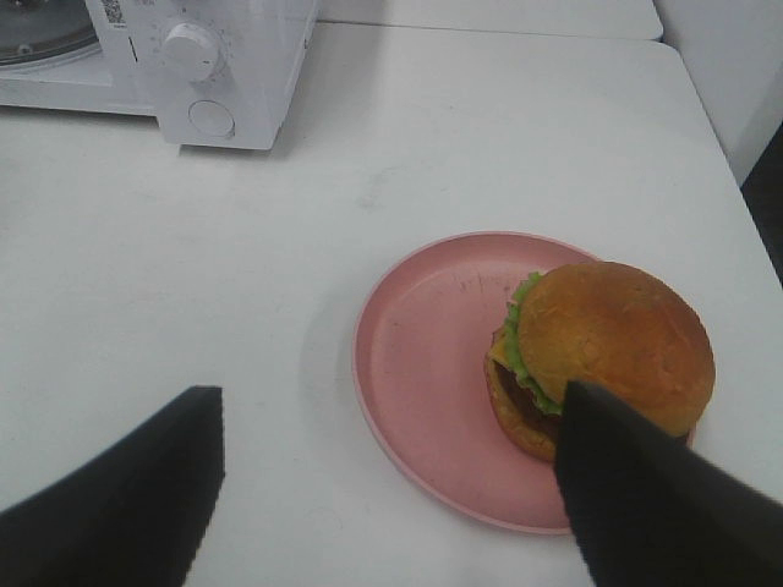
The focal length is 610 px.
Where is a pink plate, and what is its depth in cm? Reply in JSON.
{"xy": [431, 317], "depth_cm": 42.4}
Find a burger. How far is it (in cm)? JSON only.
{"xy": [602, 323], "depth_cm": 31.2}
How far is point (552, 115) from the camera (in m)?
0.588
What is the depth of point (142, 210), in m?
0.492
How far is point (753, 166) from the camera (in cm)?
57.8
